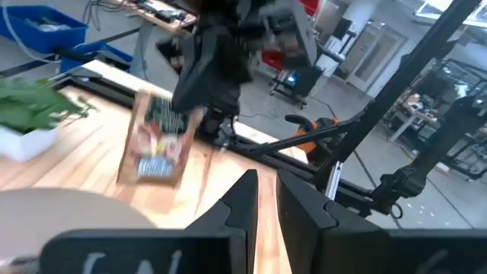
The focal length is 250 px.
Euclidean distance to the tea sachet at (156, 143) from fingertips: 0.129 metres
